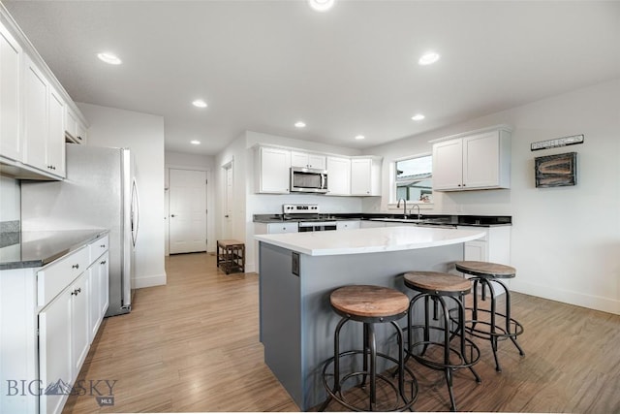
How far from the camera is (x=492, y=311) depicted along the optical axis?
6.66 ft

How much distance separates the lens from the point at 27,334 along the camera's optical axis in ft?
3.76

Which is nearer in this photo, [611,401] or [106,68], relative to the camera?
[611,401]

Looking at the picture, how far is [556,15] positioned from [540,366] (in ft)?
8.36

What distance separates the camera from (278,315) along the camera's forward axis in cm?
172

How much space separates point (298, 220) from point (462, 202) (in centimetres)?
273

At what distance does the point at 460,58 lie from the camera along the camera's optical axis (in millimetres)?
2406

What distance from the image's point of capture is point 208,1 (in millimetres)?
1753

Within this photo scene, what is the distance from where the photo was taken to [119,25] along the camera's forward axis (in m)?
1.97

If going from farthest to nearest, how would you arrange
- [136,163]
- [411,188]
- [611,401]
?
[411,188], [136,163], [611,401]

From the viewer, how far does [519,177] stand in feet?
11.6

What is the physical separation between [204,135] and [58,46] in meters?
2.76

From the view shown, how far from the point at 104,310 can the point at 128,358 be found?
72 centimetres

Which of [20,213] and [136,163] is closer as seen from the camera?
[20,213]

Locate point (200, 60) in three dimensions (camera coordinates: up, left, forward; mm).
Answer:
(1381, 1038, 2436)

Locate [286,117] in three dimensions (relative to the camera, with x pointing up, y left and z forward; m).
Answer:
(1.38, 0.37, 4.00)

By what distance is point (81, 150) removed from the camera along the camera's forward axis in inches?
104

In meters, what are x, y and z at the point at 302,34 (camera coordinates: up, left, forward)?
(1.39, 0.06, 2.08)

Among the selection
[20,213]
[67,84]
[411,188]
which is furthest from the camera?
[411,188]

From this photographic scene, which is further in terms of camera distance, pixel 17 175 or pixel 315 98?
pixel 315 98

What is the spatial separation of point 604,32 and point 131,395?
4.34 metres

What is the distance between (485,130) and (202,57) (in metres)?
3.67

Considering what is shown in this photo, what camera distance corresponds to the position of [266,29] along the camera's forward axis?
204 cm
